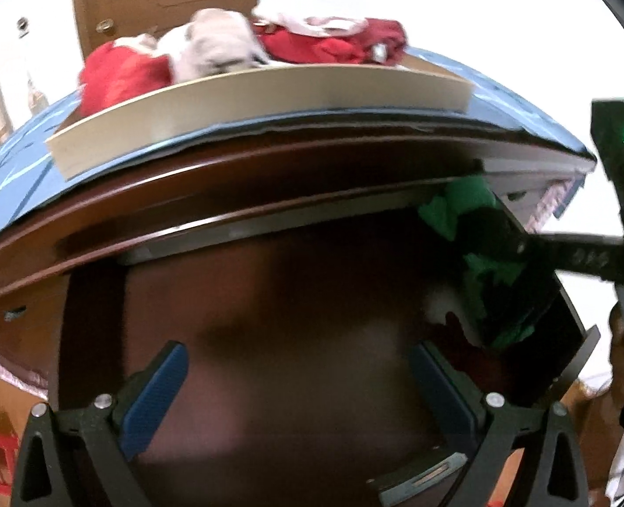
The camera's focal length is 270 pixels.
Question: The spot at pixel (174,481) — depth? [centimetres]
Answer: 13.1

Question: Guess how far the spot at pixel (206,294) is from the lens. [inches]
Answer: 9.5

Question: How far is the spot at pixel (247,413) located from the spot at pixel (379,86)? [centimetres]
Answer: 25.2

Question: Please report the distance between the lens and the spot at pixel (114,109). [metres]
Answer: 0.094

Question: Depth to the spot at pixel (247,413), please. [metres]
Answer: 0.177

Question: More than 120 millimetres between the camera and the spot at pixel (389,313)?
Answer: Yes.

